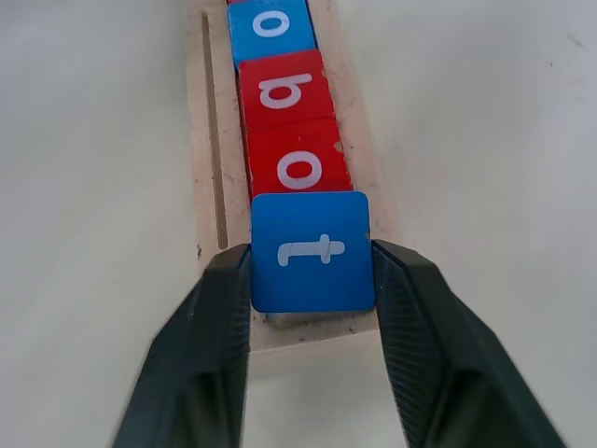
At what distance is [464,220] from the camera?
4.70 inches

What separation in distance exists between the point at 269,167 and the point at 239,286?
45 mm

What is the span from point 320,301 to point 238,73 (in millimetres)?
88

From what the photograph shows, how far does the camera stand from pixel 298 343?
0.102m

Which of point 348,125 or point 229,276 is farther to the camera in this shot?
point 348,125

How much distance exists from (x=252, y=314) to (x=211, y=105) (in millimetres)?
75

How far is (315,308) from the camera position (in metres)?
0.092

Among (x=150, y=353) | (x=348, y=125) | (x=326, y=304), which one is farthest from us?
(x=348, y=125)

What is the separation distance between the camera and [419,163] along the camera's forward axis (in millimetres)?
128

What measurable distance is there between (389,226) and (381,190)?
0.46 inches

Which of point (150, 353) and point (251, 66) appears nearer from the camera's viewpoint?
point (150, 353)

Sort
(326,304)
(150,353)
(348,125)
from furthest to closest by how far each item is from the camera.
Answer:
(348,125) → (326,304) → (150,353)

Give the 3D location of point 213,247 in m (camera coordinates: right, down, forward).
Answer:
(-0.025, 0.007, 0.113)

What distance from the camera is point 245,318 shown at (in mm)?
80

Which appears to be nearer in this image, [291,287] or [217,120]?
[291,287]

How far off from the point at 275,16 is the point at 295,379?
0.399ft

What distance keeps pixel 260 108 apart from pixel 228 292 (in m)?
0.067

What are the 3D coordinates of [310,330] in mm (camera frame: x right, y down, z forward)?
(5, 30, 103)

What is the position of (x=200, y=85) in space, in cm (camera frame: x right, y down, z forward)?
(-3.4, -5.1, 13.5)

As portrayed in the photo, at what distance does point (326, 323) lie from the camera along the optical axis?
103mm

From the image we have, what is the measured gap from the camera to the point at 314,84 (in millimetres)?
118

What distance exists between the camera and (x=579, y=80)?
5.41 inches

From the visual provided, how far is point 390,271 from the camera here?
82 mm
